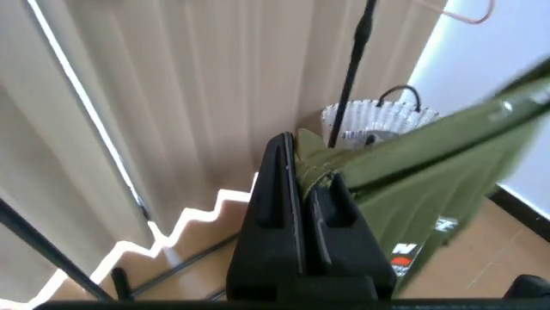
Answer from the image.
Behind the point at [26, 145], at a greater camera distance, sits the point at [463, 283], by 17 inches.
